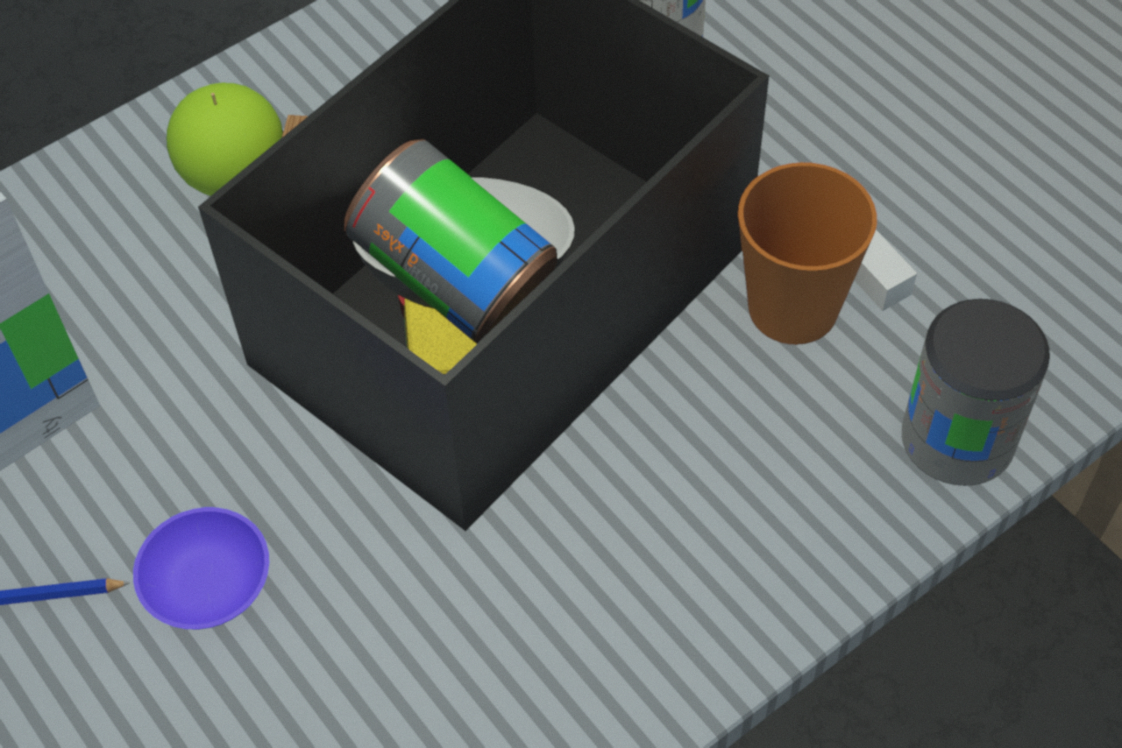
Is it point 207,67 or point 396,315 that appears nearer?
point 396,315

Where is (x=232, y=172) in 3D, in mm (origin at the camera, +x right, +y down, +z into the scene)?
(-229, -140, 1201)

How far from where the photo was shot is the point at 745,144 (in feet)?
3.63

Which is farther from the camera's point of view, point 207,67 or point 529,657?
point 207,67

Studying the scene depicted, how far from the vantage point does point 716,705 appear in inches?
40.44

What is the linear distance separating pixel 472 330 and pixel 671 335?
8.47 inches

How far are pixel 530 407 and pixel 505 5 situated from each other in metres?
0.29

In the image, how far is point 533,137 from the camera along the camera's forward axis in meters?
1.27

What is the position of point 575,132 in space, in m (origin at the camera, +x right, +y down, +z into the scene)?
(0.011, -0.177, 1.267)

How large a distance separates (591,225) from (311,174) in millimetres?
223

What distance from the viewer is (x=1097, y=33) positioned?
4.339 feet

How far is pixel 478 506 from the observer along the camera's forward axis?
1.09 m

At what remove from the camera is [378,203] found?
99.5 centimetres

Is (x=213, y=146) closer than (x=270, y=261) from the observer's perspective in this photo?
No

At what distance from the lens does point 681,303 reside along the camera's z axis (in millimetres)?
1176

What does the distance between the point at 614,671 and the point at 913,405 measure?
25.0 centimetres

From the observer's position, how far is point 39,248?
1229 millimetres

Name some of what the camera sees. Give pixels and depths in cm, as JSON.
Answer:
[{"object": "can", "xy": [448, 238], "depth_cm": 98.8}]
